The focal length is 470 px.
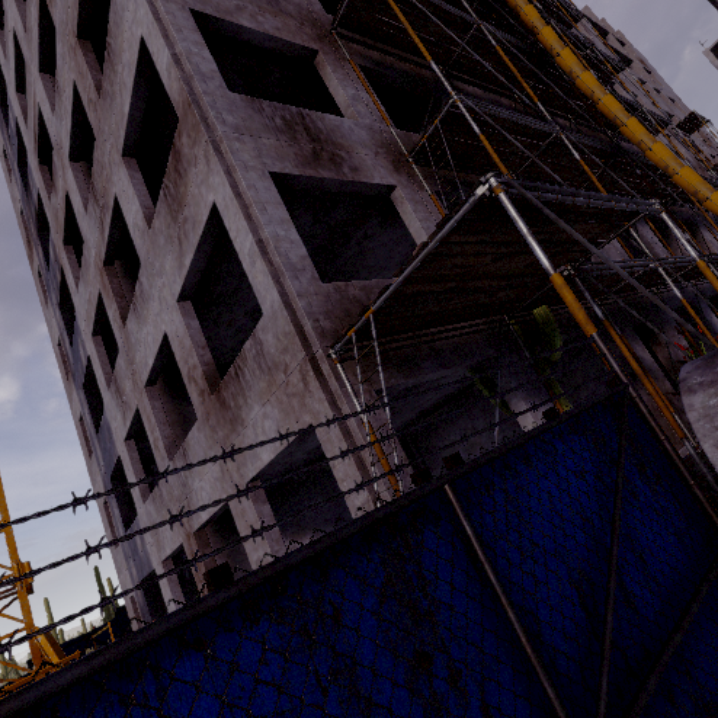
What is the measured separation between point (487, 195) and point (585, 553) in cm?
291

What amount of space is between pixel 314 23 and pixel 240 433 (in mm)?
9707

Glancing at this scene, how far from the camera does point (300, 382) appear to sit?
6.53m

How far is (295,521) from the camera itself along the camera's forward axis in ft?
43.6

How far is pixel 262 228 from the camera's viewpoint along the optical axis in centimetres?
692

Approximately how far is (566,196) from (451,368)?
3.45 metres

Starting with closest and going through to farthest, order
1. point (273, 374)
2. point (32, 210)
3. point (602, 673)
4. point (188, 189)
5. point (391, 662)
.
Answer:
point (391, 662)
point (602, 673)
point (273, 374)
point (188, 189)
point (32, 210)

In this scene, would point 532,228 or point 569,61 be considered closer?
point 532,228

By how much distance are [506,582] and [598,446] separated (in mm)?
1195

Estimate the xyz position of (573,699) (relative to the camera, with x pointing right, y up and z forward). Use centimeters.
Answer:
(83, -132, 176)

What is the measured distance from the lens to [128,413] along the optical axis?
14.5 m

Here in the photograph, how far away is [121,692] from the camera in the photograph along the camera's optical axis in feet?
3.85

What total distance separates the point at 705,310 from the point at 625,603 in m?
17.8

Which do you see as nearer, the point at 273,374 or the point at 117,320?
the point at 273,374

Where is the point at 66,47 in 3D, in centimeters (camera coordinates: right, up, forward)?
(-785, 840, 1295)

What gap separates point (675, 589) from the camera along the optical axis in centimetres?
238

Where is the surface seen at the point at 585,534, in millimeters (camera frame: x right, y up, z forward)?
(1121, -865, 2245)

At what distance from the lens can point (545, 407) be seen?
8.17 meters

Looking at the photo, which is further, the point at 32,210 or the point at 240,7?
the point at 32,210

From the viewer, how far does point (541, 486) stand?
2262 millimetres

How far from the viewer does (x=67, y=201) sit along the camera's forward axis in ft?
53.4

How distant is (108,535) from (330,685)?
76.8 ft

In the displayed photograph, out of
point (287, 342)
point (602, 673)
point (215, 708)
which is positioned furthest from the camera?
point (287, 342)
